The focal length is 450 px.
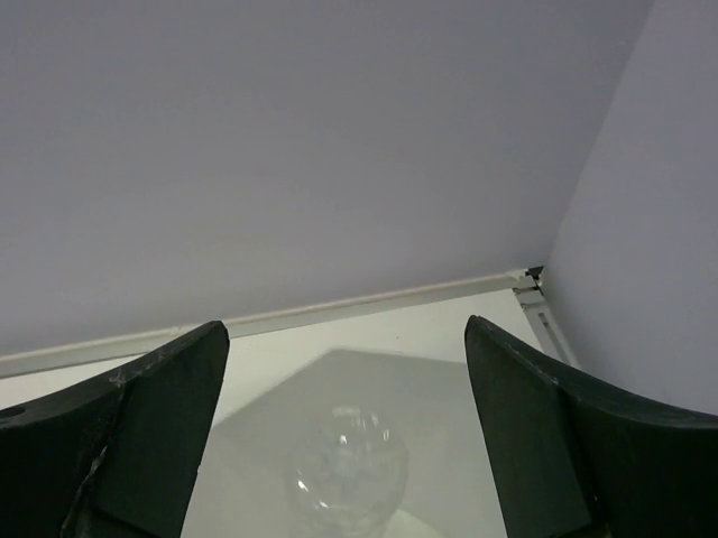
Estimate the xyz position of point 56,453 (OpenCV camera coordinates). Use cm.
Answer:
(-4.6, 2.8, 6.7)

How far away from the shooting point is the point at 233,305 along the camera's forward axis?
628 mm

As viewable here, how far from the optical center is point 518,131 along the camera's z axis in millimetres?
482

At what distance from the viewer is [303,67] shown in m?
0.390

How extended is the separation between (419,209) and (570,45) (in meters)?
0.229

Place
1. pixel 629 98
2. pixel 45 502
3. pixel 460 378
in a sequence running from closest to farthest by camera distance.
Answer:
pixel 45 502, pixel 460 378, pixel 629 98

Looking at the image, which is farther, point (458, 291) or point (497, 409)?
point (458, 291)

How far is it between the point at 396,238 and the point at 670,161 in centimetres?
30.2

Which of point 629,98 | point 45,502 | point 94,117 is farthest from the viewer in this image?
point 629,98

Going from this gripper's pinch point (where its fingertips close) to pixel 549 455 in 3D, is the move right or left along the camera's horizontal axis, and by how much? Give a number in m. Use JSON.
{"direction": "right", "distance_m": 0.042}

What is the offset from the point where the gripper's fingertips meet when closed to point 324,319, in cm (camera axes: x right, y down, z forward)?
(-4.7, 4.9, 48.6)

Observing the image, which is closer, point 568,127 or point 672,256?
point 672,256

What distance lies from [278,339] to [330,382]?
363mm

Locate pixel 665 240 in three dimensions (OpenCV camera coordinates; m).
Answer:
(0.293, -0.031, 0.421)

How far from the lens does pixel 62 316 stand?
1.907 ft

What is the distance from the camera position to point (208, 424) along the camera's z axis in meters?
0.130

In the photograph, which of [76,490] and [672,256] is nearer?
[76,490]

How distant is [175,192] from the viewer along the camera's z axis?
0.465 metres

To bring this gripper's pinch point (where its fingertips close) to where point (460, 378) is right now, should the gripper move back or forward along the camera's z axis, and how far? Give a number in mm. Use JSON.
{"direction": "forward", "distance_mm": 111}

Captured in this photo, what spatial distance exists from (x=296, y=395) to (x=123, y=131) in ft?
1.004

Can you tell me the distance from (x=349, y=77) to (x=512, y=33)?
153 mm

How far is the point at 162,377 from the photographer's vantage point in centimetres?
10.1

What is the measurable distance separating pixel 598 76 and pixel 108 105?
469 mm

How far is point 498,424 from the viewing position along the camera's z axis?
11.7cm

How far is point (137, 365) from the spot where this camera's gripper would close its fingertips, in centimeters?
6.6

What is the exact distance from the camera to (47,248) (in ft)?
1.609

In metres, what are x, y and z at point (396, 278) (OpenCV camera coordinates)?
(0.051, 0.009, 0.645)
